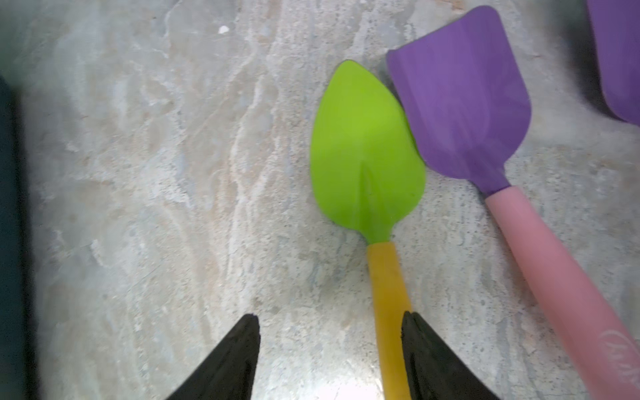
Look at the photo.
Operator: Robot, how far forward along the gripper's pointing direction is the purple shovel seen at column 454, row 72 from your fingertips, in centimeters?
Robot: 9.0 centimeters
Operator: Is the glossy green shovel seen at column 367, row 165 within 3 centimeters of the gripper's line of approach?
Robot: no
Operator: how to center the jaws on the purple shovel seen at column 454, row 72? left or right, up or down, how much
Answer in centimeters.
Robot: right by 7.7 centimeters, then up by 9.1 centimeters
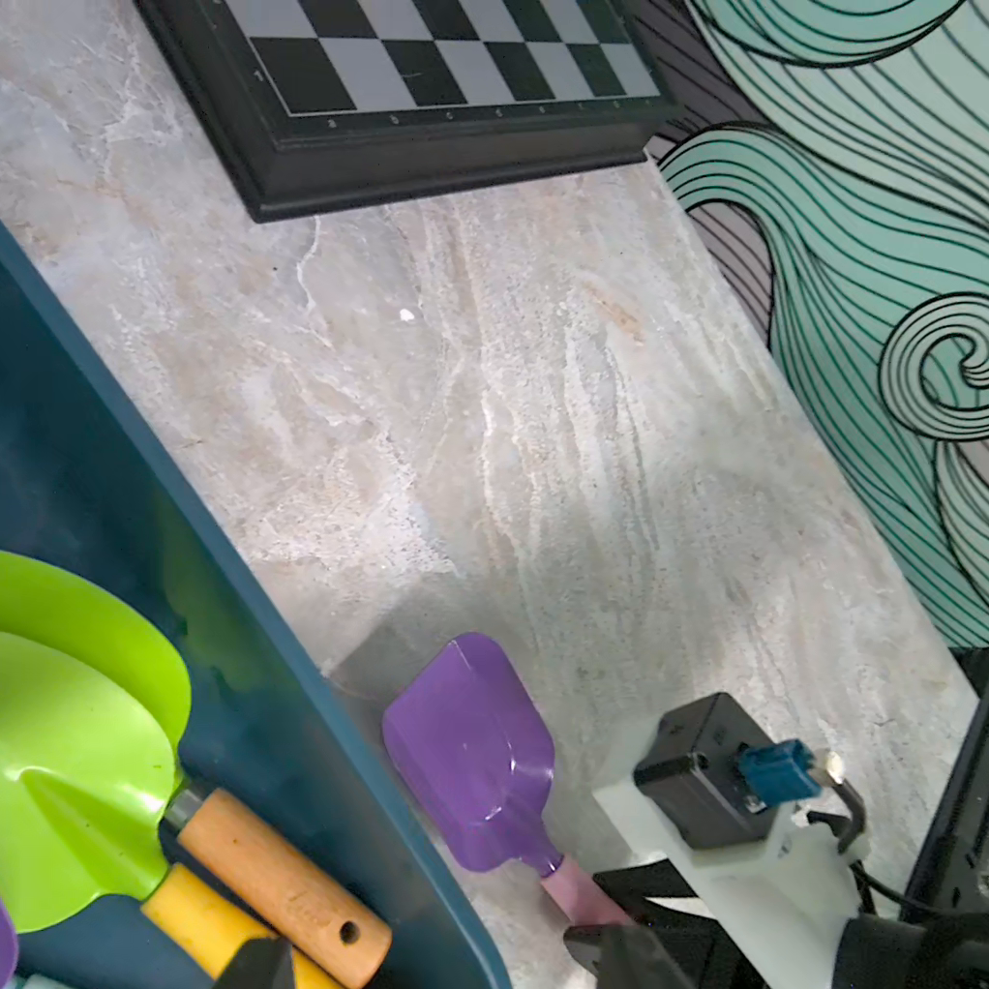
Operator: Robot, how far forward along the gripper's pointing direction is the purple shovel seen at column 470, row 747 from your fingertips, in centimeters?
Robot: 14.5 centimeters
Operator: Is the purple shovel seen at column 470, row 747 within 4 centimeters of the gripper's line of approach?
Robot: no
